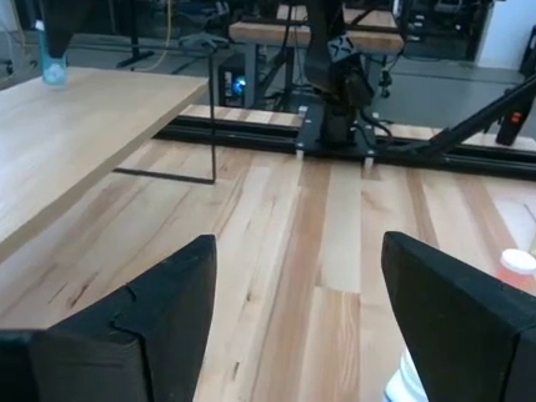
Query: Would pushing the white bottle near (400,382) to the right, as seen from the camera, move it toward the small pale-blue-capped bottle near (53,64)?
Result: no
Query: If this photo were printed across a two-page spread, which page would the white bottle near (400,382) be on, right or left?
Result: right
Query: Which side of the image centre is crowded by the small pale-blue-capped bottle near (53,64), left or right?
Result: left
